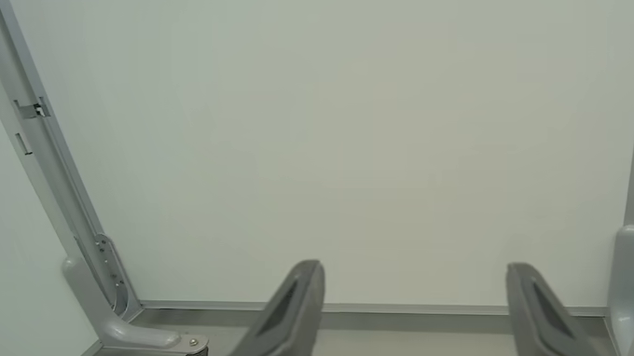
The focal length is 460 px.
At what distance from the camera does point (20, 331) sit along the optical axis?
0.730 m

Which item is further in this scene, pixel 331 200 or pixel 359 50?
pixel 331 200

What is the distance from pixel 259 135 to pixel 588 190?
502mm

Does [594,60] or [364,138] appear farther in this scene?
[364,138]

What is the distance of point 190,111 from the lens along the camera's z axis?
2.526 feet

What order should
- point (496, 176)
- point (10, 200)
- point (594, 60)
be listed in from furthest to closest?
point (10, 200)
point (496, 176)
point (594, 60)

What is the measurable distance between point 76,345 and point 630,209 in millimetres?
914

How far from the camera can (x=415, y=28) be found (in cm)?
61.7

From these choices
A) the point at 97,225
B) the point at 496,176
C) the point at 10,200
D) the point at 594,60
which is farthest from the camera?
the point at 97,225

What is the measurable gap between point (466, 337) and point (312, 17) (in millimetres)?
574

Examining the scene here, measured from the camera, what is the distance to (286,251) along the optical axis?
811 mm

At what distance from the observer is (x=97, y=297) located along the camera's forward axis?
2.737 ft

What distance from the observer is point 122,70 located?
0.781 m

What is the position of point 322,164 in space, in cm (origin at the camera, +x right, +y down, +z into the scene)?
(1.1, -2.0, 73.1)

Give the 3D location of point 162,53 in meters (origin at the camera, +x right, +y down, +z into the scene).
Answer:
(-0.222, -0.181, 0.748)

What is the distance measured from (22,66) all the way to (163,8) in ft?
0.876

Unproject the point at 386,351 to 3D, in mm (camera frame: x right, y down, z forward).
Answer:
(121, 307, 770)

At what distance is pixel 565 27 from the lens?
0.554 m

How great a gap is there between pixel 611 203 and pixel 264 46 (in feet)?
1.803

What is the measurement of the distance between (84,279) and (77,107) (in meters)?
0.283

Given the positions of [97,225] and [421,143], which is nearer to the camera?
[421,143]

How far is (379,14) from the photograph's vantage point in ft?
2.058

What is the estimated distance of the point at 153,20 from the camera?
0.734 metres
